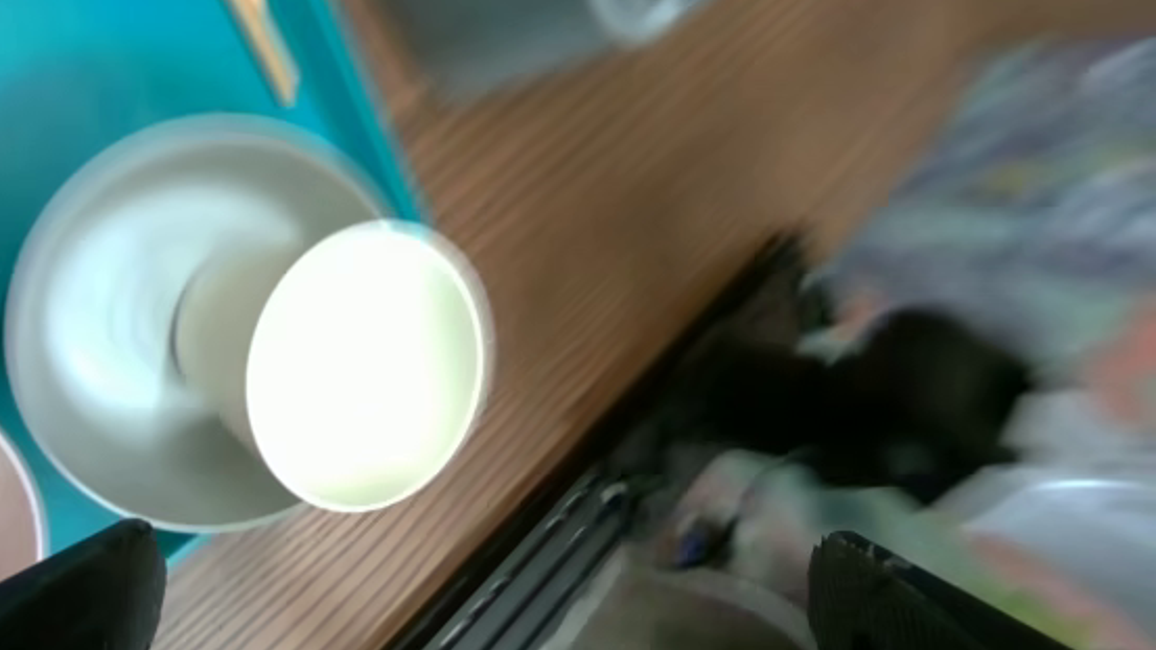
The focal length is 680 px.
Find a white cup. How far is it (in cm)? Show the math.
Position in the image: (331, 339)
Edge pixels: (313, 246), (369, 508)
Size in pixels = √((369 - 313)² + (508 - 246)²) = 268 px
True size ≈ 7.0 cm
Distance = focal length · true size / size in pixels = 680 · 7.0 / 268 = 17.8 cm
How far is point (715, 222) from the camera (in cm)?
43.2
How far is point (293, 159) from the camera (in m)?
0.224
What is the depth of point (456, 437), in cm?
19.4
